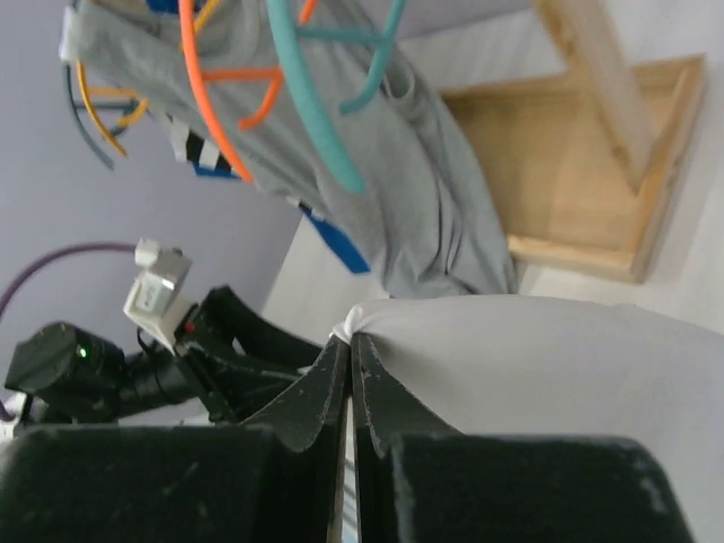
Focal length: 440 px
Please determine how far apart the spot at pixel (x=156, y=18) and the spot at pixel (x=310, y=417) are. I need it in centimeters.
47.9 cm
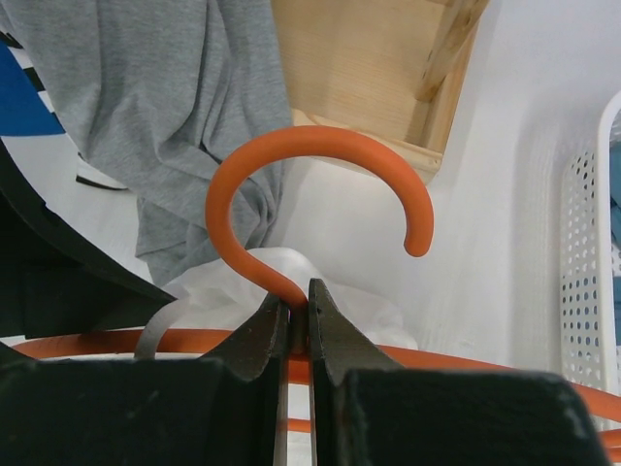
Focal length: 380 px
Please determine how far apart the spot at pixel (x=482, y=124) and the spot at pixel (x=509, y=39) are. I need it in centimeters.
11.6 cm
